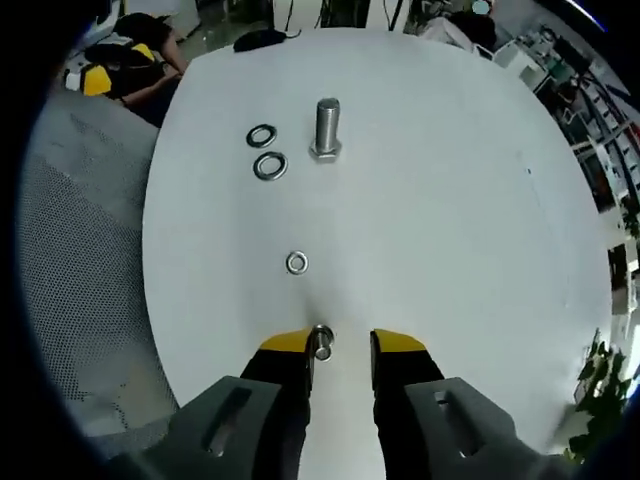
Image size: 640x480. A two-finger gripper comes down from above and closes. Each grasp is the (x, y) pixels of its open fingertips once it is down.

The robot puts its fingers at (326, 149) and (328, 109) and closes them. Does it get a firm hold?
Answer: Yes

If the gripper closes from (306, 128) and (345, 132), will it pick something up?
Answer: Yes

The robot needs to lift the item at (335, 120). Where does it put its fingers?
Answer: [[306, 147], [341, 109]]

